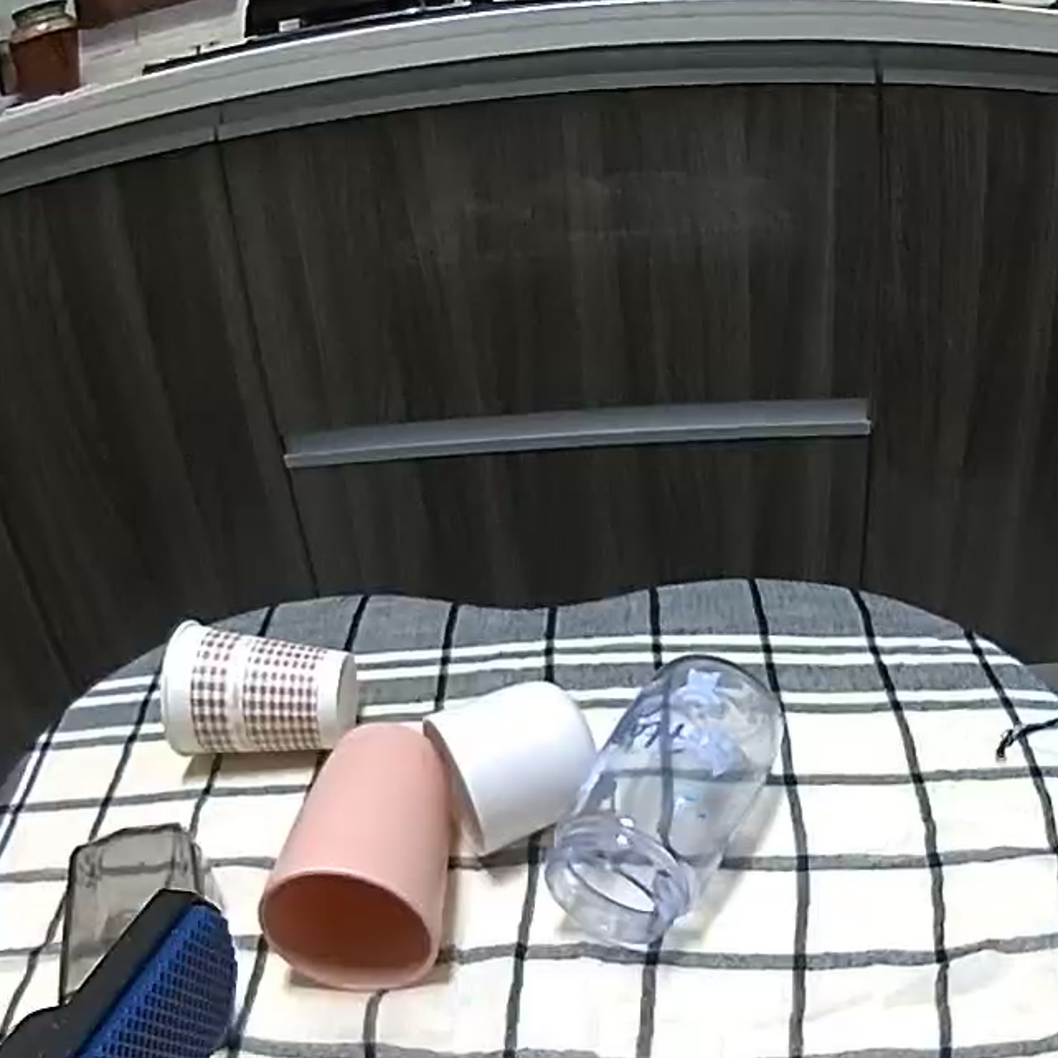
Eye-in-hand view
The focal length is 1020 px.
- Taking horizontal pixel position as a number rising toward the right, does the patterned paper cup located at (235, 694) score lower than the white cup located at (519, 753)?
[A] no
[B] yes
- B
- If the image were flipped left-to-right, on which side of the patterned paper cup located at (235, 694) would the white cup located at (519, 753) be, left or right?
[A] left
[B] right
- A
